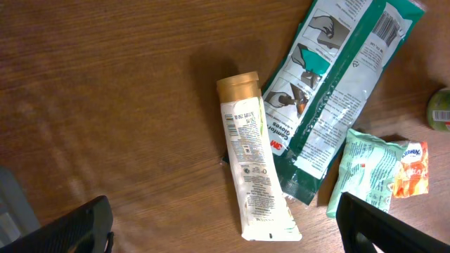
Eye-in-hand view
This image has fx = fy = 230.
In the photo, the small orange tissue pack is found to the right of the gripper.
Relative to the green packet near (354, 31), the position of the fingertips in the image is lower.
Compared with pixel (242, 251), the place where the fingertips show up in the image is higher.
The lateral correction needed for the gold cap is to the right.
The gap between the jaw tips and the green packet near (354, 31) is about 29.4 cm.
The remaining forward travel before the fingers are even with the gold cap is 16.2 cm.
